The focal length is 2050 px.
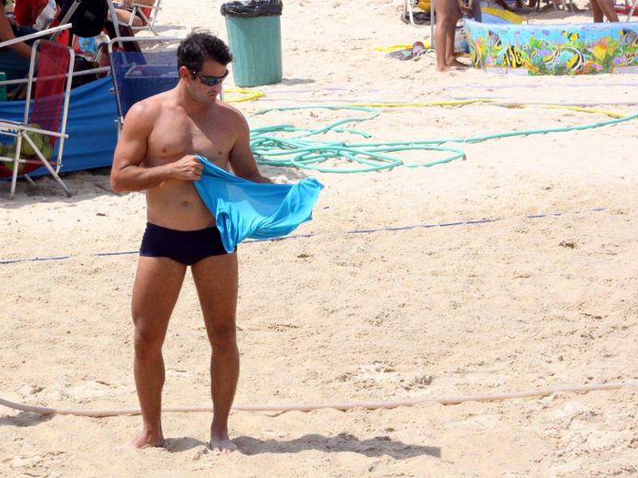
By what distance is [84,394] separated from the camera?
911 cm

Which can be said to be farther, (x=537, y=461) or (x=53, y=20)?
(x=53, y=20)

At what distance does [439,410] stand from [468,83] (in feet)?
46.5

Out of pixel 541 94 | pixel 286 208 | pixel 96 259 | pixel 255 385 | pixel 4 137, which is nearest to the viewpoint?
pixel 286 208

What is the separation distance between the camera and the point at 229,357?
7657 mm

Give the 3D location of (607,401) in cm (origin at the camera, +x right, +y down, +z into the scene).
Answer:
(123, 70, 875)

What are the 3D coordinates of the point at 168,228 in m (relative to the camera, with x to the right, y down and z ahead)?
(-0.54, -0.04, 7.41)

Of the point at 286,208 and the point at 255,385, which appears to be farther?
the point at 255,385

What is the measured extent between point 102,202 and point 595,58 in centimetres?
928

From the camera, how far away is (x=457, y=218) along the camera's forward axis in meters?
13.8

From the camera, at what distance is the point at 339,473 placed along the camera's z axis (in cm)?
758

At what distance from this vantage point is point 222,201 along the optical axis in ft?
24.1

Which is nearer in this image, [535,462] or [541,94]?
[535,462]

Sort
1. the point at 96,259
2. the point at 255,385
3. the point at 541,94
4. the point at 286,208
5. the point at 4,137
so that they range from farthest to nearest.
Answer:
the point at 541,94
the point at 4,137
the point at 96,259
the point at 255,385
the point at 286,208

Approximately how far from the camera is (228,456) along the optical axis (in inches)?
306

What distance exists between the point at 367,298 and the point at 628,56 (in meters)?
12.1

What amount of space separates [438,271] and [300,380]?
2.70 meters

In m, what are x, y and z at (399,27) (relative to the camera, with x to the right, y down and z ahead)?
(1.22, -3.19, 31.00)

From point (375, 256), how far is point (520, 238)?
1.01m

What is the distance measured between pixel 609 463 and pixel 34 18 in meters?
11.0

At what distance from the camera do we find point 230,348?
7.66 m

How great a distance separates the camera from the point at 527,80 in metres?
22.6

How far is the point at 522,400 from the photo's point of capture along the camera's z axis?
350 inches
